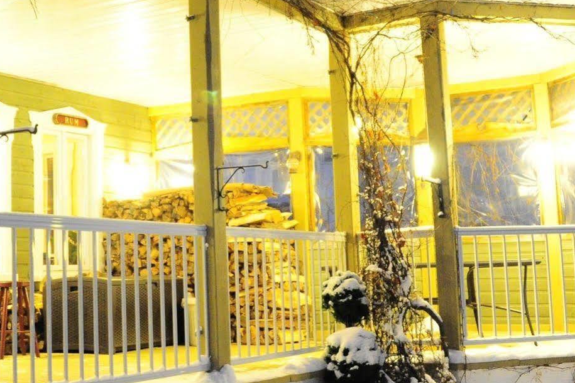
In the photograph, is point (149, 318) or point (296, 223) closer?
point (149, 318)

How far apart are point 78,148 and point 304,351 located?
426 centimetres

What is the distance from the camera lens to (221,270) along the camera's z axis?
223 inches

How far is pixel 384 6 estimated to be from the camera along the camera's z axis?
7.12 metres

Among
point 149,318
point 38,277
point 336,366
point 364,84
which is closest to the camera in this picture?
point 149,318

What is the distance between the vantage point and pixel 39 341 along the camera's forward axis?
783cm

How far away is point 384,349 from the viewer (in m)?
6.49

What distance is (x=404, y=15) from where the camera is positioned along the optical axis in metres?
7.16

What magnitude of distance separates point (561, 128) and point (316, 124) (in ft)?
8.21

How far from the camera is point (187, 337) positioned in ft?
17.2

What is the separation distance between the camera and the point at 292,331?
6.72 meters

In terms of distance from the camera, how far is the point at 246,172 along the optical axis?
10.9 metres

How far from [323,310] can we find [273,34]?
239 cm

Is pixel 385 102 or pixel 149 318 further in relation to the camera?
pixel 385 102

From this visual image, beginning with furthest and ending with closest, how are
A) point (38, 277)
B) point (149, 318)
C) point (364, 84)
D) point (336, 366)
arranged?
point (38, 277) > point (364, 84) > point (336, 366) > point (149, 318)

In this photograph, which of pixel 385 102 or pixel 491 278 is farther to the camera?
pixel 385 102

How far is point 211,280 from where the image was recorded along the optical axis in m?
5.62

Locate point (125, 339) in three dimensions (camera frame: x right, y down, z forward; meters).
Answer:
(-0.80, 0.73, 4.71)

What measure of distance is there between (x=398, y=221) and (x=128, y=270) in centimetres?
322

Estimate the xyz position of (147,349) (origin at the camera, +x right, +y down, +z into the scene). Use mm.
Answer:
(-1116, 1256, 7582)

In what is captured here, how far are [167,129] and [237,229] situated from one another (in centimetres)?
534

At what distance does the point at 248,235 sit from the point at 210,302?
632 millimetres

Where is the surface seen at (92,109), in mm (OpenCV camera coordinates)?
(-2108, -885, 10110)
